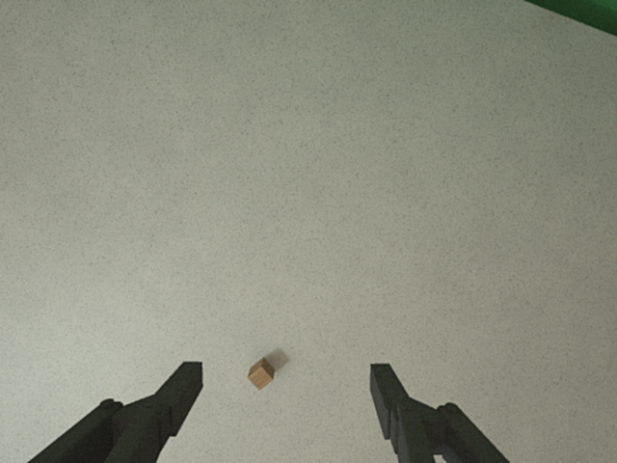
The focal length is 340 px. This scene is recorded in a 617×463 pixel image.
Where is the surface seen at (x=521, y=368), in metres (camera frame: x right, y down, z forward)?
(0.251, 0.162, 0.406)

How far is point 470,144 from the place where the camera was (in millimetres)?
368

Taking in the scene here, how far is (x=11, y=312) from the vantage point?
40.2cm

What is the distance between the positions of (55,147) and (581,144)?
56.7 cm

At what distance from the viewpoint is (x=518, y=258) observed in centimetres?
38.6

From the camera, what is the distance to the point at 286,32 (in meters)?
0.353

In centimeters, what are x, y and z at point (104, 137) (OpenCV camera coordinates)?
(-22.0, -10.2, 37.1)

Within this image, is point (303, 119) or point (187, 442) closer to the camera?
point (303, 119)

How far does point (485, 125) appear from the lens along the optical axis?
36.5 cm

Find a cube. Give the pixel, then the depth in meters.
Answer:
(261, 373), 0.387 meters

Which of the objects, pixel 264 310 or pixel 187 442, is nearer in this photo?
pixel 264 310

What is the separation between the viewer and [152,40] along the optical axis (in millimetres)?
355

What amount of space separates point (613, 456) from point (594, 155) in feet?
1.208

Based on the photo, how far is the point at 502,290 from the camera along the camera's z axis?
39.2 centimetres

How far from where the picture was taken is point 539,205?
37.7 centimetres

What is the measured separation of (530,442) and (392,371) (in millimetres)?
411

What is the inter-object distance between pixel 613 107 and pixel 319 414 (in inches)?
18.53

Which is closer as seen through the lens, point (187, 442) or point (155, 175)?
point (155, 175)
